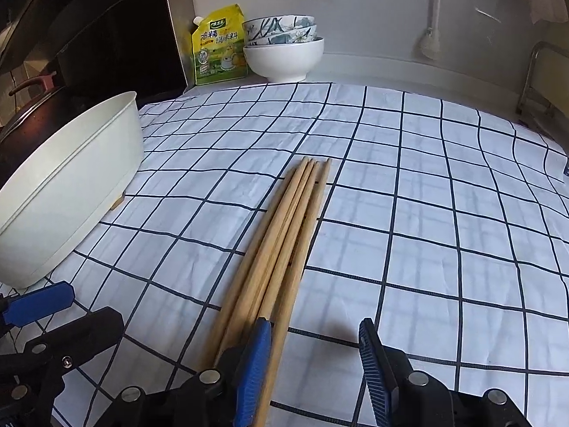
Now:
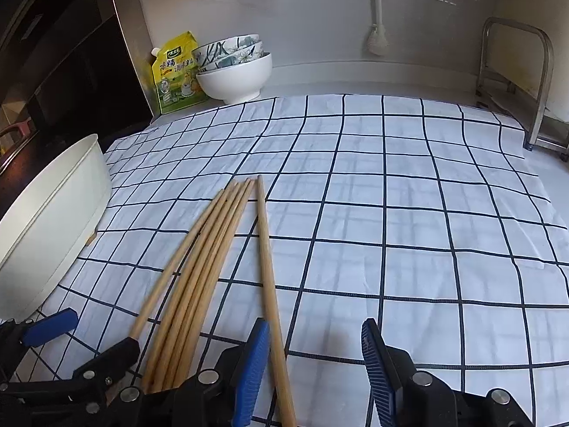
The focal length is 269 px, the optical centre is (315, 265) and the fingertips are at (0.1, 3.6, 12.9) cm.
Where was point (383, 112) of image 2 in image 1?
[441, 116]
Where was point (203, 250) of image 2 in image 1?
[268, 228]
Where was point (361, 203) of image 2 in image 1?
[432, 203]
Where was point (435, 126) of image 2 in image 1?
[489, 139]
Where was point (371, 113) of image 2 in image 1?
[430, 115]
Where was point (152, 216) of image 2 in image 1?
[198, 185]
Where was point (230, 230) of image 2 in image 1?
[299, 209]
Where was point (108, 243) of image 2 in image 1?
[140, 209]
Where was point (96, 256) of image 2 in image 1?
[124, 222]
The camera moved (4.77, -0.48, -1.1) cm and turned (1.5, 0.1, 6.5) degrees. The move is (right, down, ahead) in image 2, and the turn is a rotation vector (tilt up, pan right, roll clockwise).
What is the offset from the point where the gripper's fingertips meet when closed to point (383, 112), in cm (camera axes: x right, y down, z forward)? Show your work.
In image 1: (441, 116)
Lens distortion: too large to triangulate
Estimated depth ≈ 26.9 cm
Right of the camera ≈ 7.9 cm
Down from the camera ≈ -17.8 cm
Offset = (right, down, depth) - fingertips = (7.9, -17.8, 26.9) - (0.1, 3.6, 12.9) = (7.8, -21.4, 14.0) cm
Is that point where the fingertips would close? no
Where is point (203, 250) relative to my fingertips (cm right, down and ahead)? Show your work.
In image 1: (268, 228)
Lens distortion: too large to triangulate
Estimated depth ≈ 17.7 cm
Right of the camera ≈ -7.8 cm
Down from the camera ≈ -1.0 cm
Offset = (right, down, depth) - fingertips = (-7.8, -1.0, 17.7) - (0.1, 3.6, 12.9) = (-7.9, -4.6, 4.8) cm
Is that point where the fingertips would close? no
